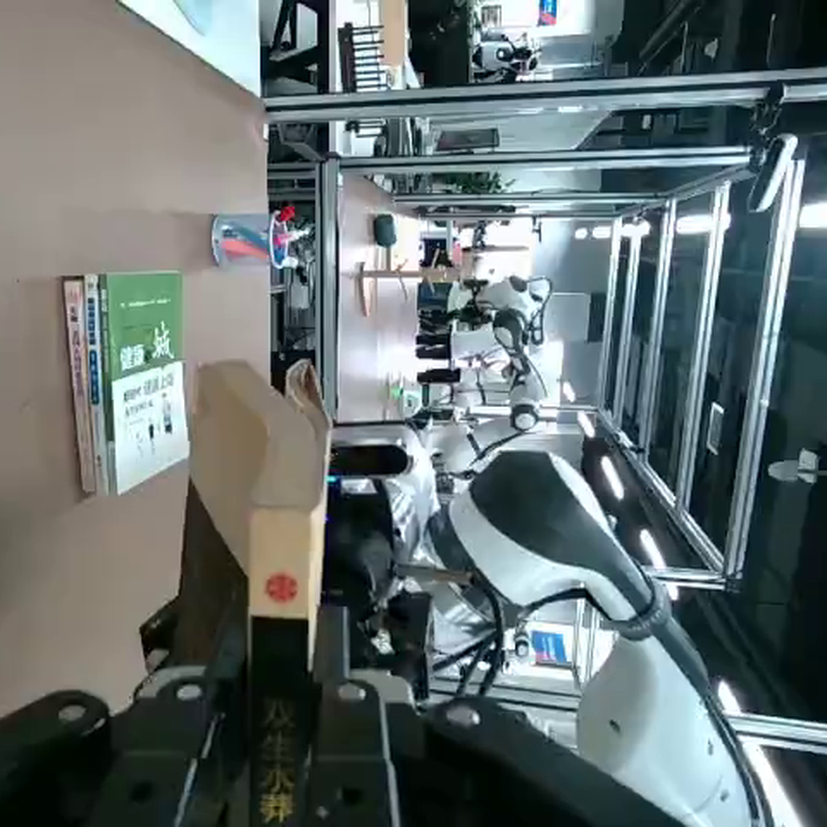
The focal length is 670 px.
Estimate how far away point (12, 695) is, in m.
0.634
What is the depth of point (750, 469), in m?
1.861
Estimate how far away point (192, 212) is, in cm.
97.0
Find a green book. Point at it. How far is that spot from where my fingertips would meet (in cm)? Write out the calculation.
Where the fingertips would meet: pixel (290, 640), depth ≈ 15.6 cm
Green book: pixel (140, 302), depth ≈ 74.7 cm
Ahead = object depth − fingertip depth = 74.7 − 15.6 = 59.1 cm
Right of the fingertips ≈ -19.8 cm
Down from the fingertips ≈ -18.6 cm
Distance = √(ahead² + right² + down²) = √(59.1² + (-19.8)² + (-18.6)²) = 65.0 cm
